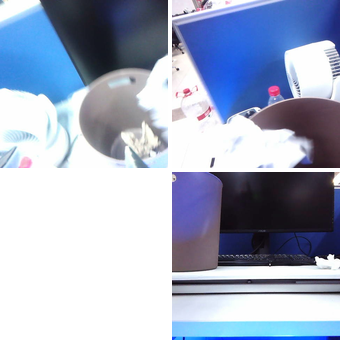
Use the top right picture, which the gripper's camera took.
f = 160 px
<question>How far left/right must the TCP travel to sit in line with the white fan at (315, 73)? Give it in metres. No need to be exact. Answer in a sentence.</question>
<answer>The lateral offset of the white fan at (315, 73) from the gripper fingertips is 0.11 m to the right.</answer>
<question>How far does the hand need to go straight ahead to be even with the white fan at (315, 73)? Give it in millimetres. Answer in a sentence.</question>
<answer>Moving straight along its axis, the tool tip reaches the level of the white fan at (315, 73) after 333 mm.</answer>
